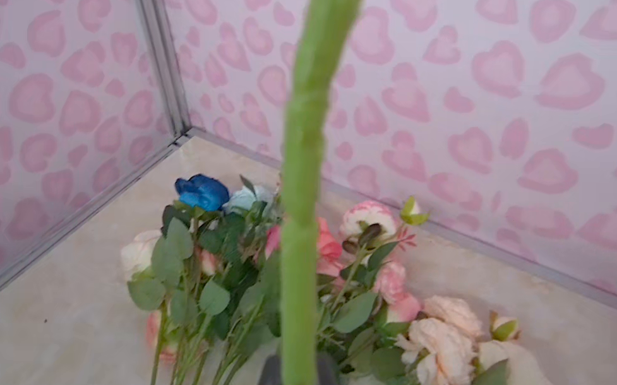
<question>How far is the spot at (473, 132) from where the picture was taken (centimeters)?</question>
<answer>about 54.5 centimeters</answer>
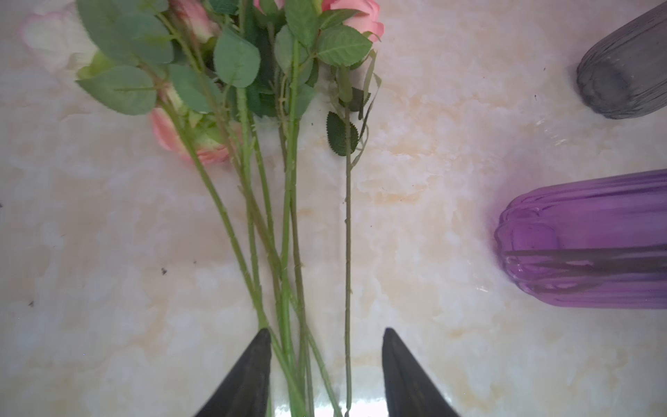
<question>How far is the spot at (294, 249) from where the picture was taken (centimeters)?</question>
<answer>about 20.3 centimeters</answer>
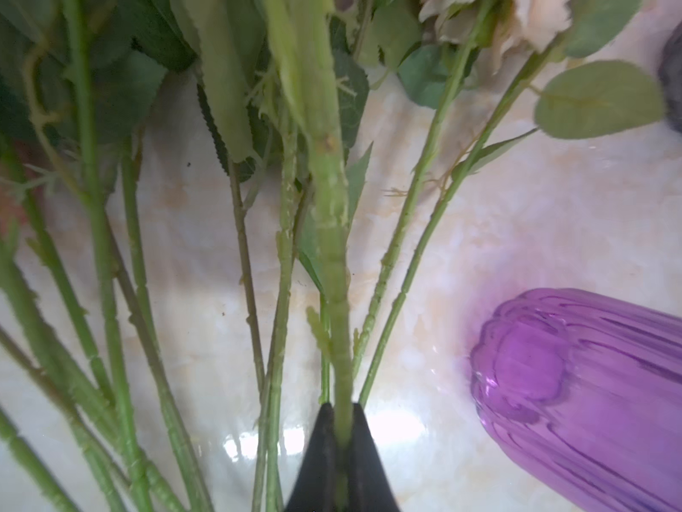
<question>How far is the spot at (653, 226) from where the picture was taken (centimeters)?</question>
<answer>about 22.8 centimeters</answer>
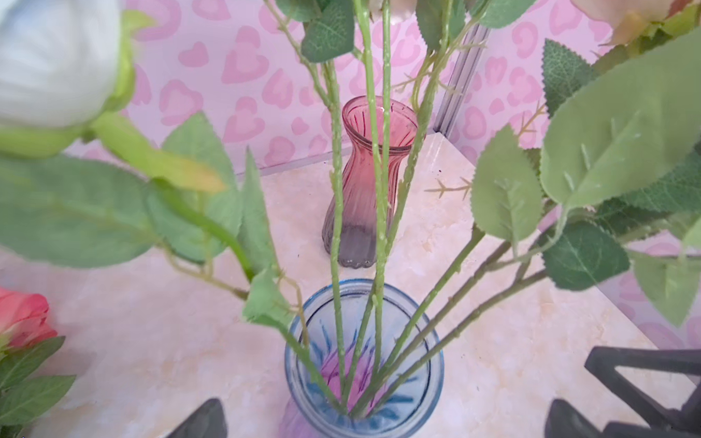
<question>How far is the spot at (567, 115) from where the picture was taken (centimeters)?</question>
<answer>about 11.1 centimeters</answer>
